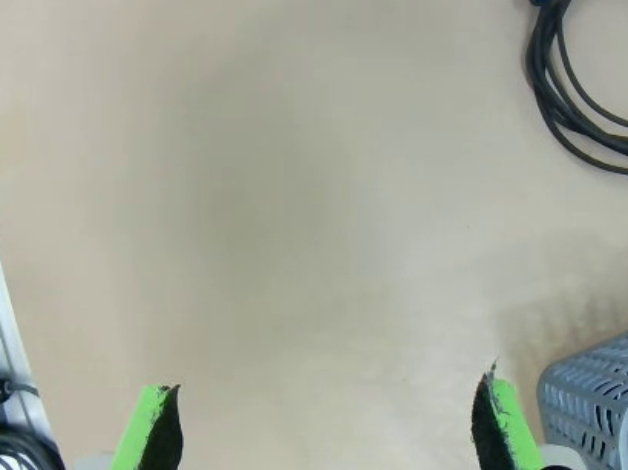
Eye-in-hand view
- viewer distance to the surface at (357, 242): 328 mm
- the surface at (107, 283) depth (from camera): 328 mm
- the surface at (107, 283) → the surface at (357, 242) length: 157 mm
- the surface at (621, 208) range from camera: 327 mm
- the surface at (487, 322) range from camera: 324 mm
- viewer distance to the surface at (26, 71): 340 mm
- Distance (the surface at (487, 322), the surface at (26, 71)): 351 mm
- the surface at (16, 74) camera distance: 340 mm
